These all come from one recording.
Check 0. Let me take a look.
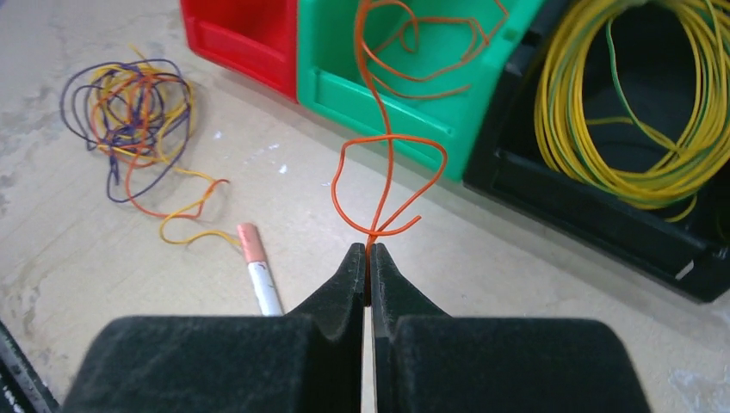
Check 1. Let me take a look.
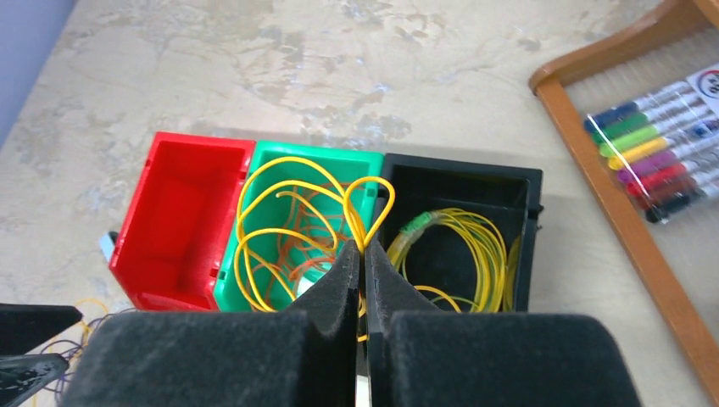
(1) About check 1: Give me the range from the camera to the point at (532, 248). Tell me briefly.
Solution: Somewhere near 25.6 cm.
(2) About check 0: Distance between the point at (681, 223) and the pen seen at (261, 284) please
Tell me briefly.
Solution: Approximately 24.0 cm.
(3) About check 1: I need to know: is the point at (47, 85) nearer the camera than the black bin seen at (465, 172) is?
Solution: Nope
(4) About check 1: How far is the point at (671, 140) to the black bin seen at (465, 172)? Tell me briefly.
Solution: Estimated: 17.3 cm.
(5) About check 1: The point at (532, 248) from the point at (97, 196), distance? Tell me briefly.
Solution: Somewhere around 51.7 cm.
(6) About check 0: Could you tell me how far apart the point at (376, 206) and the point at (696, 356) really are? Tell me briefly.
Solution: I get 18.3 cm.
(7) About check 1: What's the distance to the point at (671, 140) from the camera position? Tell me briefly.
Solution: The depth is 29.3 cm.
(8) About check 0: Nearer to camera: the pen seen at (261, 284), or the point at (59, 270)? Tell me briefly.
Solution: The pen seen at (261, 284) is closer.
